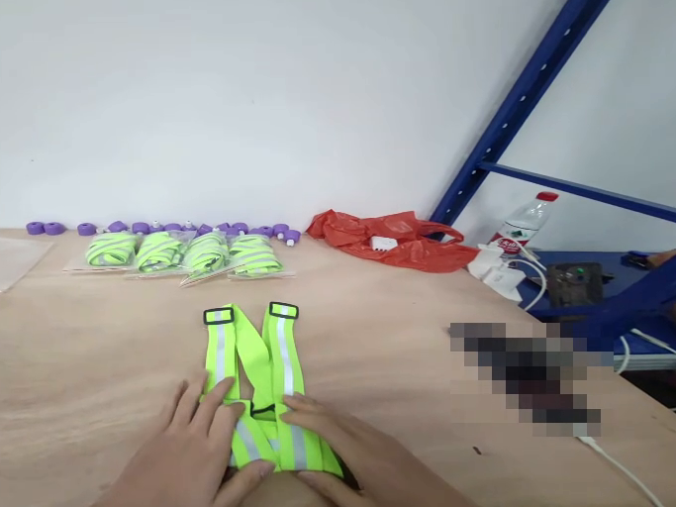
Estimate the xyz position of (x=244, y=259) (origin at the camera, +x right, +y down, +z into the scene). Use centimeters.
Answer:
(-17.0, 1.8, 55.8)

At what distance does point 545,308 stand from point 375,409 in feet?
1.474

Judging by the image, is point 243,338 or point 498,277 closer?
point 243,338

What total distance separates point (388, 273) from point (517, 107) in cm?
47.2

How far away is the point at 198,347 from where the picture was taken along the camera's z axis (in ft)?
1.237

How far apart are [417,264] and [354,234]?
147mm

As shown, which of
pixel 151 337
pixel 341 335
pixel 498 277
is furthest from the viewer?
pixel 498 277

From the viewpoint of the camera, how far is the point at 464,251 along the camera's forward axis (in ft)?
2.653

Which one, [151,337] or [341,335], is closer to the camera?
[151,337]

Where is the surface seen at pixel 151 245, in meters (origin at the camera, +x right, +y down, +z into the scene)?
(-0.349, -0.016, 0.514)

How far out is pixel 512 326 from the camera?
2.099 feet

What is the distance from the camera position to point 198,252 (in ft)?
1.745

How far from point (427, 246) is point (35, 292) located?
30.49 inches

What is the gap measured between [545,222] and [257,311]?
759 mm

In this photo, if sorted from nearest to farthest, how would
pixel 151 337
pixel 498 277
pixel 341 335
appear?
pixel 151 337, pixel 341 335, pixel 498 277

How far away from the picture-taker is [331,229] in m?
0.726

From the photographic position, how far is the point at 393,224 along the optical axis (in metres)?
0.840

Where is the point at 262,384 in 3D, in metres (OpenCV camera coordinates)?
(-0.086, 0.201, 0.359)

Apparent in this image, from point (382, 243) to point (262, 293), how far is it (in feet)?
1.143

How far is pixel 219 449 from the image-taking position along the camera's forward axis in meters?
0.257

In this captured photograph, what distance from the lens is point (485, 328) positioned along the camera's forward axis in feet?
1.789

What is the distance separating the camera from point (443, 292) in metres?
0.682
